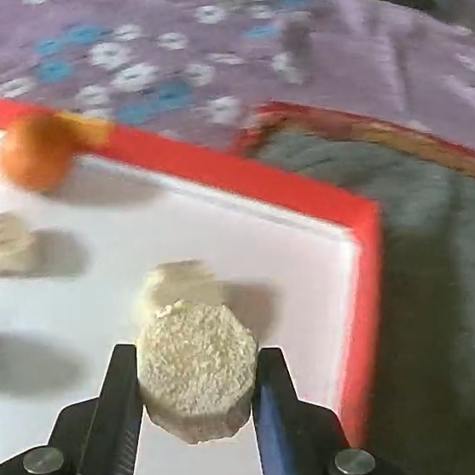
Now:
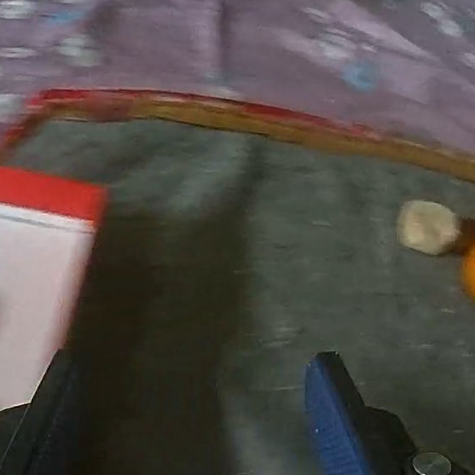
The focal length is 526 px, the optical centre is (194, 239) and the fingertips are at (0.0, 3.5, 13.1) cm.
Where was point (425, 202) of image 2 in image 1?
out of view
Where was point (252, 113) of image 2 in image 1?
[445, 149]
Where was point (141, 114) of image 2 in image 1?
[361, 137]
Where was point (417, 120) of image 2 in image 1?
out of view
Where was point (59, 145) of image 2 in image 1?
[301, 156]
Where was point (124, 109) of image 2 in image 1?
[347, 130]
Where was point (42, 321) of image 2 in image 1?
[332, 316]
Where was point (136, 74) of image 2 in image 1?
[338, 98]
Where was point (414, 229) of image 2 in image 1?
out of view
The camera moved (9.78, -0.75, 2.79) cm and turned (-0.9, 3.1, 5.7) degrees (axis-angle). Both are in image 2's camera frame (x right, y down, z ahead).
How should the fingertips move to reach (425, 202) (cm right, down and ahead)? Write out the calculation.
Same point in image 1: out of view, so can't triangulate
Estimated depth ≈ 23.5 cm
Right of the camera ≈ 11.1 cm
Down from the camera ≈ -1.8 cm
Offset = (right, down, depth) − fingertips = (11.1, -1.8, 23.5) − (0.0, 3.5, 13.1) = (11.1, -5.3, 10.4) cm
Would the fingertips close on that exact spot? no
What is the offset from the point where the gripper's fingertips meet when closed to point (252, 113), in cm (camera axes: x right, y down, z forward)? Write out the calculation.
Same point in image 1: (445, 149)
Lens distortion: too large to triangulate
Estimated depth ≈ 26.4 cm
Right of the camera ≈ 3.0 cm
Down from the camera ≈ -6.5 cm
Offset = (right, down, depth) − fingertips = (3.0, -6.5, 26.4) − (0.0, 3.5, 13.1) = (3.0, -10.0, 13.3) cm
Would the fingertips close on that exact spot? no
